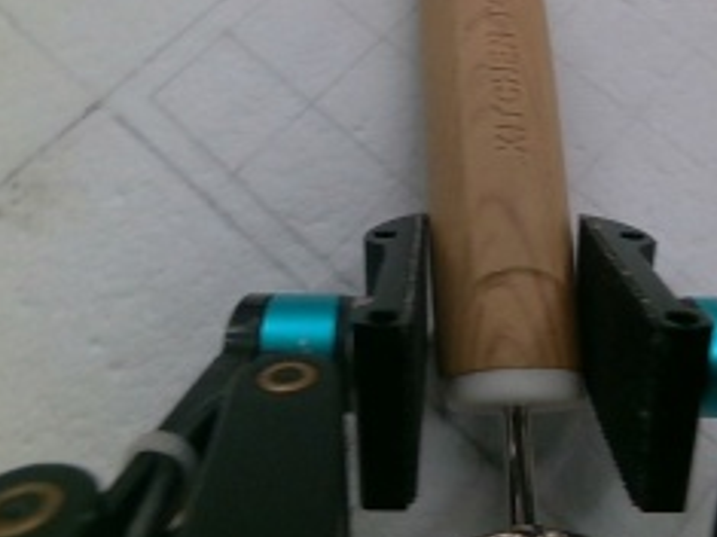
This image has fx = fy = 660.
Give the pixel coordinates of the wooden handle. Format: JSON Answer: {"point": [495, 105]}
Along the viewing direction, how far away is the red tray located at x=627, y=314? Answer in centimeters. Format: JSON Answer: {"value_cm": null}
